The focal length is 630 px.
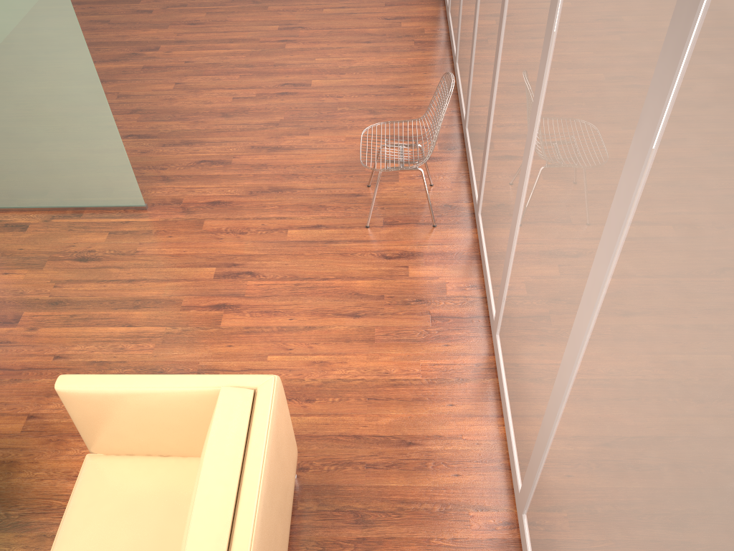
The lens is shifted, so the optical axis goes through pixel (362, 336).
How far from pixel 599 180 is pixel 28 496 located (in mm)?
2824

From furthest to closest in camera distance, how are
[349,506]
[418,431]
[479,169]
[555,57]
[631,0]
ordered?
[479,169]
[418,431]
[349,506]
[555,57]
[631,0]

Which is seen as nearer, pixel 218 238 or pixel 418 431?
pixel 418 431

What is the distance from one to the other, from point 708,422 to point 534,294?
141cm

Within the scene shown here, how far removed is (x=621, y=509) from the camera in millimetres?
1556

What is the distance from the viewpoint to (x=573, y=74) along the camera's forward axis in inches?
77.0

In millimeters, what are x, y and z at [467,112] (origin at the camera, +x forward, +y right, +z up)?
(4620, 770, 1634)

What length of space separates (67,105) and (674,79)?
3.65 meters

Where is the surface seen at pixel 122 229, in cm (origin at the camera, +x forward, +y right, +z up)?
(428, -162, 73)

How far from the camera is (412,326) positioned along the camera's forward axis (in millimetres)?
3603

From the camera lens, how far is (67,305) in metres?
3.82

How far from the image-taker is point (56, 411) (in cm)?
331

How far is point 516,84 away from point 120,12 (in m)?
5.47

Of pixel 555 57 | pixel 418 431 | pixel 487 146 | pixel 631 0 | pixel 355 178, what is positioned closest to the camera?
pixel 631 0

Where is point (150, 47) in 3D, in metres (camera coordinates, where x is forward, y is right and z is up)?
(6.06, -2.02, 2.77)

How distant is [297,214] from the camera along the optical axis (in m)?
4.31

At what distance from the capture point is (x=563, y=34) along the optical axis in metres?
2.06

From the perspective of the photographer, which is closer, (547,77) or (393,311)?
(547,77)

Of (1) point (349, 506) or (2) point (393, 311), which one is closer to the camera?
(1) point (349, 506)

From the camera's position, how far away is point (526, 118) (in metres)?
2.63

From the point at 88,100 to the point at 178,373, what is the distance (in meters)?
1.78

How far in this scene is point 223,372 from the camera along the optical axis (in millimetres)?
3438

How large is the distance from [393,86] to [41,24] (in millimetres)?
2824
